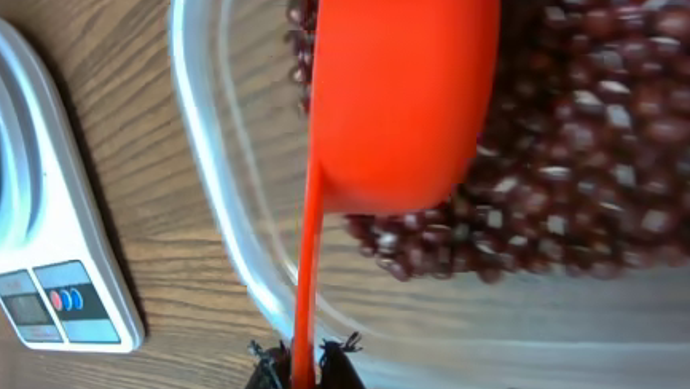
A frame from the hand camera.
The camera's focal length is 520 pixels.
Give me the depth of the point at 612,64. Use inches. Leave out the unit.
4.5
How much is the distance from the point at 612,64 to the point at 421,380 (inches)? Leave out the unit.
5.3
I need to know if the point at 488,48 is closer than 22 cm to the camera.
Yes.
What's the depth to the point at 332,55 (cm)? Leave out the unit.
9.1
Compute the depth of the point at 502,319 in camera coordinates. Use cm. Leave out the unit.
17.5
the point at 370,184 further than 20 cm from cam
No.
